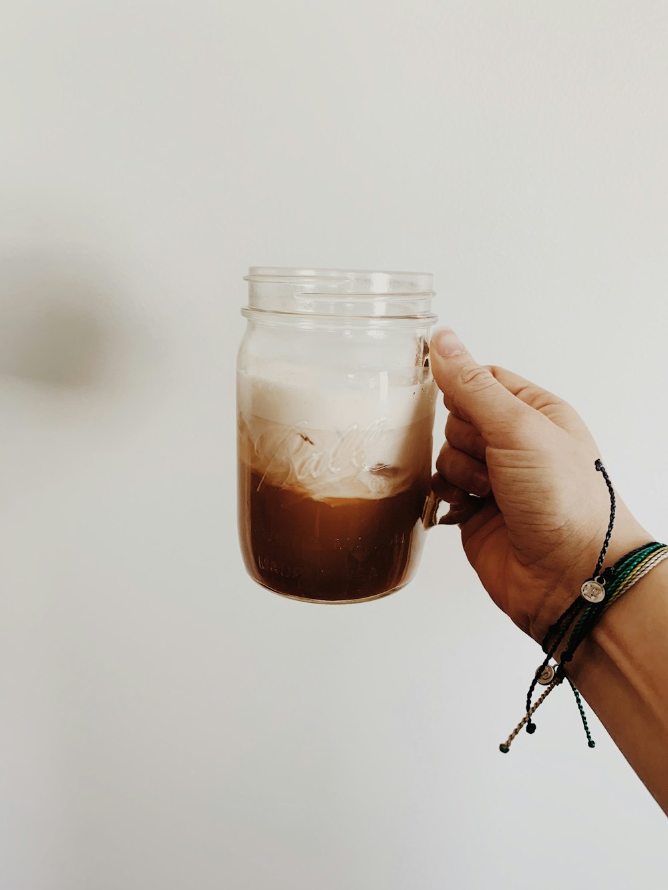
Determine whether the glass mason jar is narrower than 16 centimeters.
Yes

How far does the camera sit from the glass mason jar in centimeters?
37 centimeters

How much does the glass mason jar measure along its longest side in centimeters?
14 centimeters

